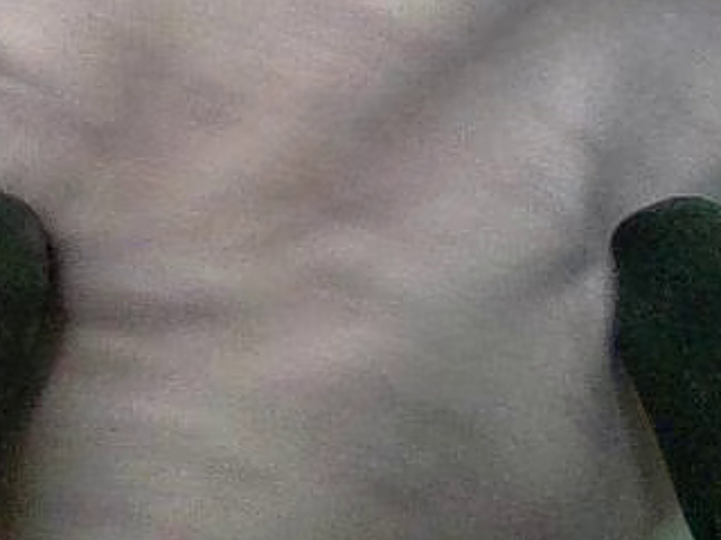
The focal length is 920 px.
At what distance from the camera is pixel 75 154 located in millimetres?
92

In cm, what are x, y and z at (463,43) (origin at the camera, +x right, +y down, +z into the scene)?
(1.0, -2.3, 9.3)

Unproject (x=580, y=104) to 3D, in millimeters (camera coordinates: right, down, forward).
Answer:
(24, -18, 101)

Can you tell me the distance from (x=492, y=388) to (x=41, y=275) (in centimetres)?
4.9

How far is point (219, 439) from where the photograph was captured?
0.097 meters

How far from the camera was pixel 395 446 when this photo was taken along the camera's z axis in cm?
10.1

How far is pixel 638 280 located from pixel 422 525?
0.035m

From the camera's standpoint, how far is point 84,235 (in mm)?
95

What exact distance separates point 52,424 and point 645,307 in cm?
6.2

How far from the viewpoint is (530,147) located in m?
0.099

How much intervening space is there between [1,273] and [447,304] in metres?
0.046

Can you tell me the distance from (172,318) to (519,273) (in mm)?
37

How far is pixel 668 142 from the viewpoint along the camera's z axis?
0.108 metres

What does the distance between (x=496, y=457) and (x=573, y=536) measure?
1.3 centimetres

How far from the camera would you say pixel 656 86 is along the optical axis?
0.348 feet

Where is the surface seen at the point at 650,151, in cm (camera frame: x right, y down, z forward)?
(3.3, -1.4, 10.7)

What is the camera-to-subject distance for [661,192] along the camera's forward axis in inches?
4.24

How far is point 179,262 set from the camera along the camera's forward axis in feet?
0.317
